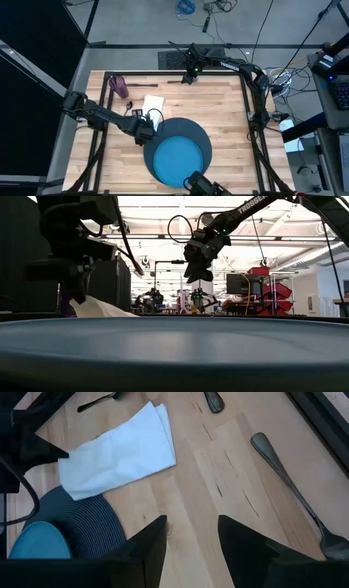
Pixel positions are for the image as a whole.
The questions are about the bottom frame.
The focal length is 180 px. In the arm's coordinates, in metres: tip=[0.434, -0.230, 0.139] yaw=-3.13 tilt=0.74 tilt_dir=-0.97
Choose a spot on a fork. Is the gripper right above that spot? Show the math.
Fork: at (274, 461)
Where the gripper would land: (231, 527)
Gap right in the image: about 0.057 m
Gap up in the image: about 0.078 m
Image right, in the arm's axes = (cos(yaw), sin(yaw)) = (cos(-3.13), sin(-3.13)) = (-1.000, -0.012)
Image up, in the arm's axes = (-sin(yaw), cos(yaw)) = (0.012, -1.000)
Move = gap right * image right + gap up * image up = 0.057 * (-1.000, -0.012) + 0.078 * (0.012, -1.000) = (-0.056, -0.079) m
New position = tip + move = (0.434, -0.230) + (-0.056, -0.079) = (0.378, -0.309) m
Distance to move = sqrt((-0.056)^2 + (-0.079)^2) = 0.097 m
Lined up (within 0.02 m)? 0.097 >= 0.02, so no
